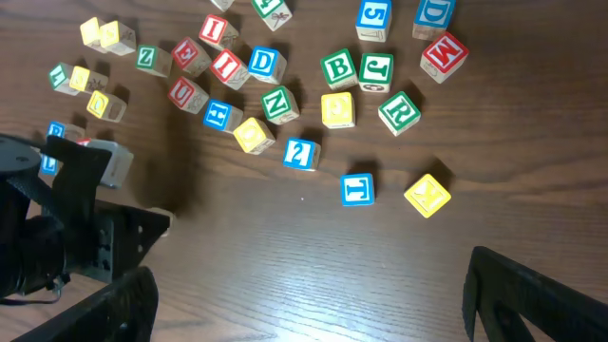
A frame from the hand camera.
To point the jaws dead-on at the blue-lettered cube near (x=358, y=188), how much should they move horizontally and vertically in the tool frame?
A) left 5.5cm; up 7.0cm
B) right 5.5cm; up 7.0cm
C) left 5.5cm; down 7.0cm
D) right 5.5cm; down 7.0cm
D

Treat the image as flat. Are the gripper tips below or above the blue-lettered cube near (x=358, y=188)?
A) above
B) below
B

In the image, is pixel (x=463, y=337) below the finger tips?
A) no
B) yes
B

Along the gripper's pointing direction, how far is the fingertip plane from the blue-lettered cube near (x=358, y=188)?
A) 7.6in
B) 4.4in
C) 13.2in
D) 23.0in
A

